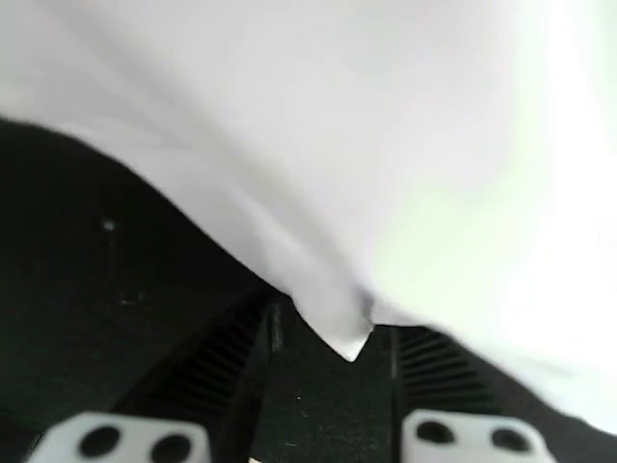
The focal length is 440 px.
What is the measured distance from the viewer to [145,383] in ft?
0.293

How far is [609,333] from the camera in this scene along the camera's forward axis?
4.59 inches

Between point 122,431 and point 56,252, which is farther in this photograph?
point 56,252

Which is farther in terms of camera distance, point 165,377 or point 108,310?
point 108,310

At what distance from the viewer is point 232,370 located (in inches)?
3.73

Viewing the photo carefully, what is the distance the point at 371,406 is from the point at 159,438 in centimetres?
11.0

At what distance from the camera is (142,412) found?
0.271 feet

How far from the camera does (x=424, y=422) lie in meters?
0.077

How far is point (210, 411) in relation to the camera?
85 mm

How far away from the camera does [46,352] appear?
16.5 centimetres

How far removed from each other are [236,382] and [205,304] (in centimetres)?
4.7

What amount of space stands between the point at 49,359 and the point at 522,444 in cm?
16.4

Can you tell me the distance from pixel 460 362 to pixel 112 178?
9.2 cm

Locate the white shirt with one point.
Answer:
(318,145)

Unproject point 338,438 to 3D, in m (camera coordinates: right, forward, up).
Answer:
(0.015, 0.187, -0.091)

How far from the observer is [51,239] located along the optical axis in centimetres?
12.5

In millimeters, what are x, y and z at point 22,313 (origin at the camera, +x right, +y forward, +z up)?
(-96, 151, -31)
